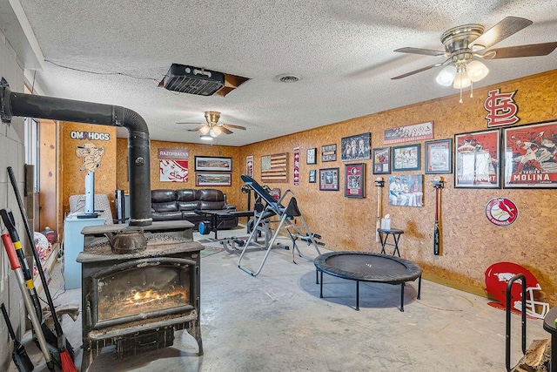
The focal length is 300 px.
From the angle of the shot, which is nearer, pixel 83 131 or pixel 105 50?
pixel 105 50

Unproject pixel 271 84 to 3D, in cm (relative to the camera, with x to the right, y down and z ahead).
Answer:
(-8, -114, 337)

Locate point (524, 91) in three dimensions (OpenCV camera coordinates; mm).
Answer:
(2606, -996, 3178)

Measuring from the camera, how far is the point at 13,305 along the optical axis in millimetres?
2262

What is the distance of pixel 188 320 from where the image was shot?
7.52 ft

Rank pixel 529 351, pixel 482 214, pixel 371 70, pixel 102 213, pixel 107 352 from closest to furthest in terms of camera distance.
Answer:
pixel 529 351, pixel 107 352, pixel 371 70, pixel 482 214, pixel 102 213

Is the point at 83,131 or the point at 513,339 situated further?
the point at 83,131

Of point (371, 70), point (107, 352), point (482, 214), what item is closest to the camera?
point (107, 352)

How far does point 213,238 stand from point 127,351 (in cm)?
479

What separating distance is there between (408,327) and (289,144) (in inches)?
192

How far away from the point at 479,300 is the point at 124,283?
362cm

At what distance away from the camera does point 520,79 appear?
10.5ft

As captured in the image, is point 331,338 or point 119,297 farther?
point 331,338

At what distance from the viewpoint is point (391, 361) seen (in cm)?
224

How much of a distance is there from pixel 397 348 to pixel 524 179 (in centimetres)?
226

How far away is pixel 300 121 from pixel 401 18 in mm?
3474

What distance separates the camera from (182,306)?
7.70 ft

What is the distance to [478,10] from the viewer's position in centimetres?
192

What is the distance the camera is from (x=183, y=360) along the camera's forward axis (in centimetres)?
227

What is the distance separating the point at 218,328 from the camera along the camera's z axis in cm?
272

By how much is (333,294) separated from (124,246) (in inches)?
95.6

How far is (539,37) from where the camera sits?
2.27 m

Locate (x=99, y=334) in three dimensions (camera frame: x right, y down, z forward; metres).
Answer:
(-1.21, 1.00, 2.03)
